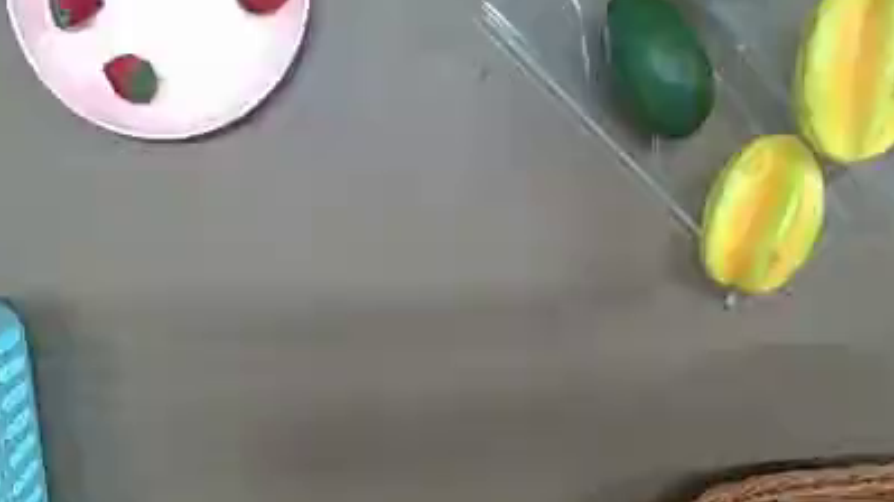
Where would the star fruits land, bottom or top, once the image is given a quarter-turn clockwise?
A) top B) bottom

B) bottom

Hit the star fruits sideways toward the farthest side edge of the frame. Which way is that, right or left?
A) left B) right

A) left

